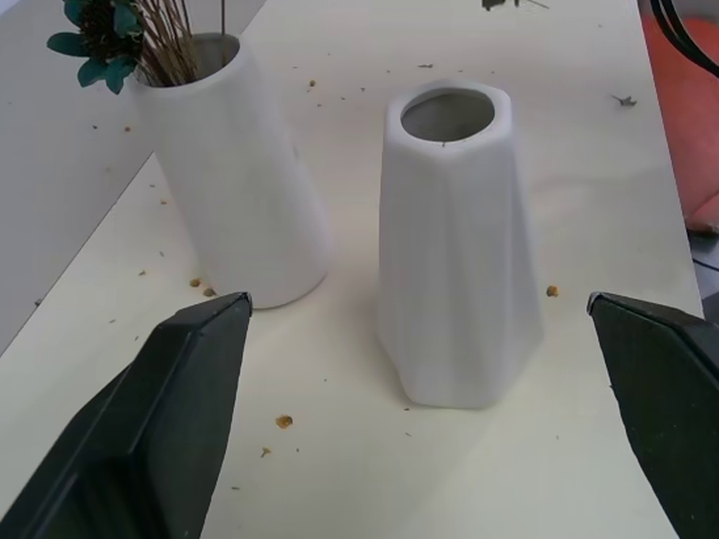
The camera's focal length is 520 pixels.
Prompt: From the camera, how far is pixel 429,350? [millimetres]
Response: 203mm

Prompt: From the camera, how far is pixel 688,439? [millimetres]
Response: 72mm

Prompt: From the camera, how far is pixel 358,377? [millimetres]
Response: 260mm

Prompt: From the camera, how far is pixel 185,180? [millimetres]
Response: 228mm

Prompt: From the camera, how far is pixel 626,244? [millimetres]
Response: 291mm

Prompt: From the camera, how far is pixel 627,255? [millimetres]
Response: 286mm

